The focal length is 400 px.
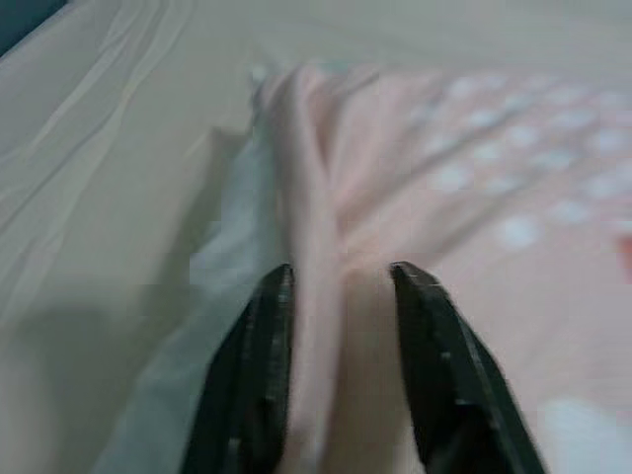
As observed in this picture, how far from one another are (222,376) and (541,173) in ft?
0.491

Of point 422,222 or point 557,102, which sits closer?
point 422,222

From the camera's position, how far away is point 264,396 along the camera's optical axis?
0.234 feet

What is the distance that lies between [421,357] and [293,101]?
0.386 ft

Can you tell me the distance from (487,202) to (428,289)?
0.070 metres

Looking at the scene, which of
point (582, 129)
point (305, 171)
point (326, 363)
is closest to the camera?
point (326, 363)

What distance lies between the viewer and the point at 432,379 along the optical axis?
0.080 metres

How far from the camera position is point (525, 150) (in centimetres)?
17.3

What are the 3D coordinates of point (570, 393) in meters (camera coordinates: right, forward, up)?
(0.068, 0.106, -0.042)

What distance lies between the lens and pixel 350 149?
0.155 meters

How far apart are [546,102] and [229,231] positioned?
6.77 inches

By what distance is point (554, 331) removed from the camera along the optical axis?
4.58 inches

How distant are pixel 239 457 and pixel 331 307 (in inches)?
1.91

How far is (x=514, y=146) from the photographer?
0.175 metres

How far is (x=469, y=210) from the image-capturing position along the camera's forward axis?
0.471 ft

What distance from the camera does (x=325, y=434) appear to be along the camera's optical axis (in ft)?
0.298

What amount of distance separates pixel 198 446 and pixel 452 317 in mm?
55

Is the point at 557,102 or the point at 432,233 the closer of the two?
the point at 432,233

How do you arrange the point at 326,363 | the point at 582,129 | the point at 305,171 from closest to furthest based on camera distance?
the point at 326,363, the point at 305,171, the point at 582,129

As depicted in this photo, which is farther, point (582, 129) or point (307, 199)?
point (582, 129)

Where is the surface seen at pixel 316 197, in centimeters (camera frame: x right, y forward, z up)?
(0.0, 12.7, 1.2)

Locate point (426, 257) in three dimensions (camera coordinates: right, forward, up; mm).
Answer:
(36, 130, -7)

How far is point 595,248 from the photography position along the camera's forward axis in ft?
0.446
